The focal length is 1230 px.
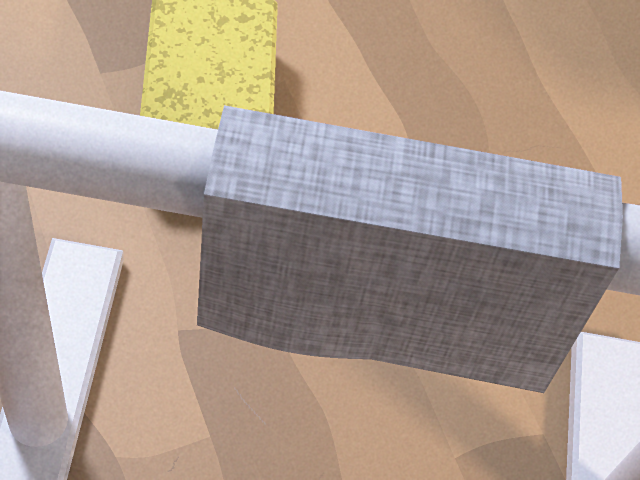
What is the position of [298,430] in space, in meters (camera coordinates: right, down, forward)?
(-0.009, 0.076, 0.495)

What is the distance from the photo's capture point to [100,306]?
19.69 inches

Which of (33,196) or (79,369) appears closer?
(79,369)

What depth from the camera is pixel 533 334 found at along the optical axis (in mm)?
325

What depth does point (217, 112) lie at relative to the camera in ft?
1.714

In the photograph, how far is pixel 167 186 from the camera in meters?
0.299

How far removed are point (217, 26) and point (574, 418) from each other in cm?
22.8

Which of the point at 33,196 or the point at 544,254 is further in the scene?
the point at 33,196

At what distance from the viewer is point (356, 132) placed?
30.6cm

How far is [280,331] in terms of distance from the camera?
0.340m

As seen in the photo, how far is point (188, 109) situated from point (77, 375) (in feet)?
0.398

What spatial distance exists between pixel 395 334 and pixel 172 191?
7.7 cm

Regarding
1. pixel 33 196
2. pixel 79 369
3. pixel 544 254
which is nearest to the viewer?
pixel 544 254

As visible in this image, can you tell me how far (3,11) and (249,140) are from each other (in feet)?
1.068

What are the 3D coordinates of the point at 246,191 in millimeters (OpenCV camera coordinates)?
(-18, -12, 294)

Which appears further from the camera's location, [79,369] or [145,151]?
[79,369]

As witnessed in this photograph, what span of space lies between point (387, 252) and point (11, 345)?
14.7 cm

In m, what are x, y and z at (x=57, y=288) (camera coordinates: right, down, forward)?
(-0.107, 0.020, 0.502)

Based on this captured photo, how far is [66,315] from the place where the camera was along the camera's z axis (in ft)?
1.629

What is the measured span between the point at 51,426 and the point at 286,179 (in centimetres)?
20.3

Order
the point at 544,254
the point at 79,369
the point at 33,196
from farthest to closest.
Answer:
the point at 33,196 > the point at 79,369 > the point at 544,254

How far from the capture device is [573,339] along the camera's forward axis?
1.065 feet

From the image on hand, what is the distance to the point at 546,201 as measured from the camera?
0.300 metres
